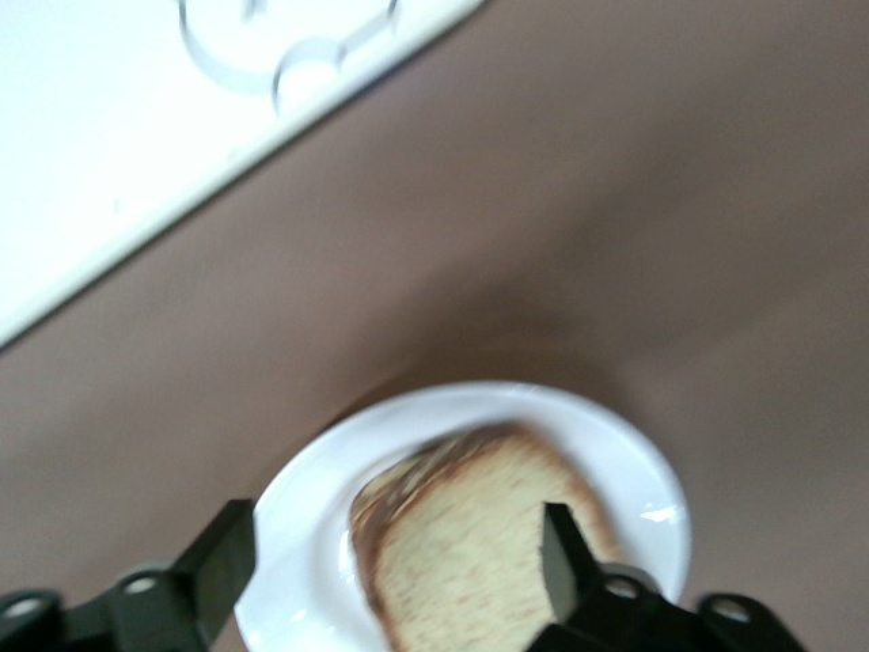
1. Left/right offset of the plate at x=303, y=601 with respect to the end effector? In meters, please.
Looks like 0.058 m left.
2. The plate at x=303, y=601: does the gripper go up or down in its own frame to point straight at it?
It's down.
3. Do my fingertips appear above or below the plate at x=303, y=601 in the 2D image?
The fingertips appear above the plate at x=303, y=601 in the 2D image.
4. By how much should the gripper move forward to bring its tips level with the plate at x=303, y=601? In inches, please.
Approx. 3.8 in.
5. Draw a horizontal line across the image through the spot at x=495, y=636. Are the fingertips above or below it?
In the image, the fingertips are above the spot at x=495, y=636.
